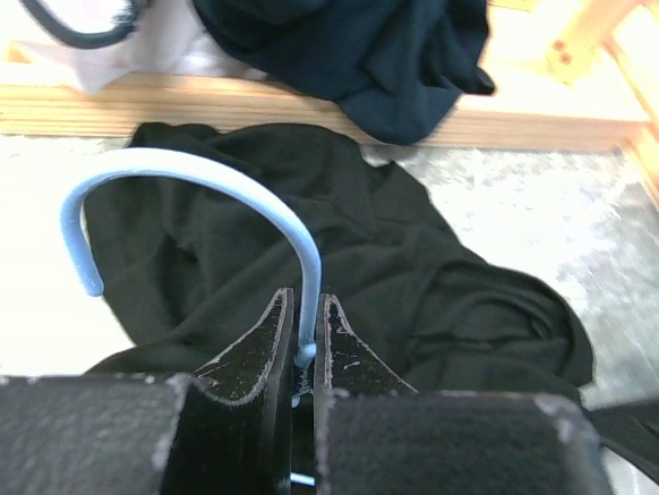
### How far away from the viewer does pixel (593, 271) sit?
roughly 39.9 centimetres

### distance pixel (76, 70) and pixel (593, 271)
roughly 43.3 centimetres

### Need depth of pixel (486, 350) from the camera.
roughly 30.8 centimetres

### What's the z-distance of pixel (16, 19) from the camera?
roughly 23.0 centimetres

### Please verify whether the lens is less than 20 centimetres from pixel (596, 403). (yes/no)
no

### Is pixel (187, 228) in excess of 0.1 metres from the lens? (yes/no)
yes

